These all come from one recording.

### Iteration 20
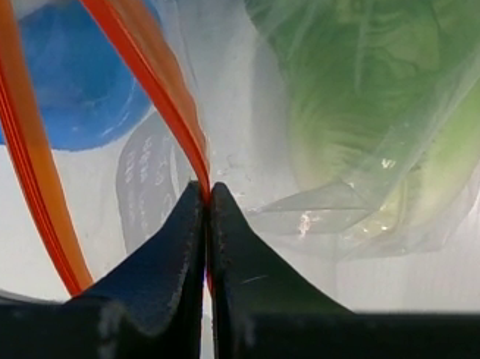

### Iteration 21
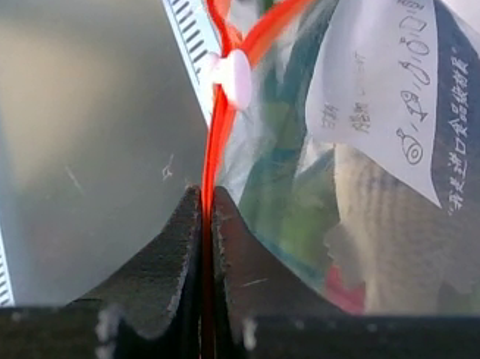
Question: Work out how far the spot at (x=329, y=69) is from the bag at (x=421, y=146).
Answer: 4.4 cm.

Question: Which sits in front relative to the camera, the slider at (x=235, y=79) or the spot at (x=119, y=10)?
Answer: The slider at (x=235, y=79).

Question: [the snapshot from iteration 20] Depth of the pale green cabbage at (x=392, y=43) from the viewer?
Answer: 30.7 cm.

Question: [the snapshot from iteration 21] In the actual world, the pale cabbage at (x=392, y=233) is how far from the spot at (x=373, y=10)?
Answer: 9.2 cm.

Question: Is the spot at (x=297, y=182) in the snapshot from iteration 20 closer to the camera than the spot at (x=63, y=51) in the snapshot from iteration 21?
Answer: Yes.

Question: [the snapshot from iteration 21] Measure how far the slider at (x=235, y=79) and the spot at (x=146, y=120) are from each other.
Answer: 38.4 cm.

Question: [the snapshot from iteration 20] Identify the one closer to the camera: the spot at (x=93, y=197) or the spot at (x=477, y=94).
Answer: The spot at (x=477, y=94).

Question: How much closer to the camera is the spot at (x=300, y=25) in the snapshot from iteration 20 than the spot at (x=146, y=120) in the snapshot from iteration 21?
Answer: 20.6 cm.

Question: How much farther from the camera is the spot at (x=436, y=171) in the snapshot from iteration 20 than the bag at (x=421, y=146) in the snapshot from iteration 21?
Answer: 12.3 cm.

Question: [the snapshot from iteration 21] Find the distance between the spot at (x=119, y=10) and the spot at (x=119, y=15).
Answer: 0.5 cm.

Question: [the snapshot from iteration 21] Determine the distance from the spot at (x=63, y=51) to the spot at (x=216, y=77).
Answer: 52.0 cm.

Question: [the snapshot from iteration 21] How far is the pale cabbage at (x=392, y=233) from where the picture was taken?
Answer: 19.5 cm.

